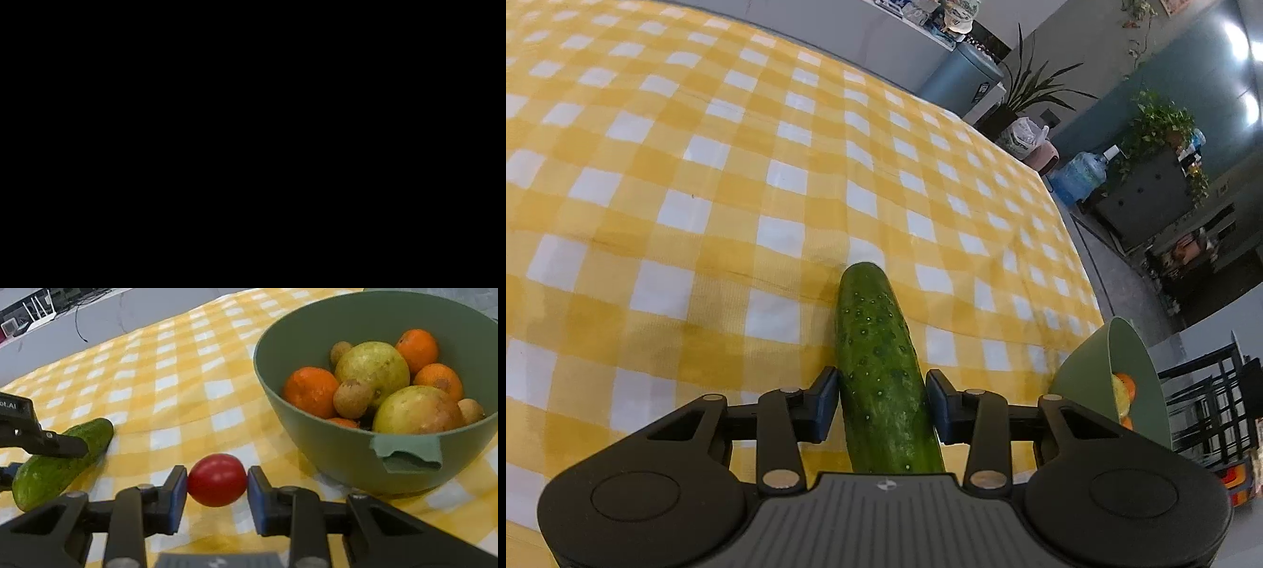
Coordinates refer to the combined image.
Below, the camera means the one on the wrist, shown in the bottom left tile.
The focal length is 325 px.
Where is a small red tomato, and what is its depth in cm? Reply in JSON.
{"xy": [217, 479], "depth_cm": 13.5}
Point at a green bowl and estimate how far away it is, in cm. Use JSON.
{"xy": [309, 426], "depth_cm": 16.2}
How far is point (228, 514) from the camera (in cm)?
21.6
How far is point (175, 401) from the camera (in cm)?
35.4
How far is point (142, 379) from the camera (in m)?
0.43
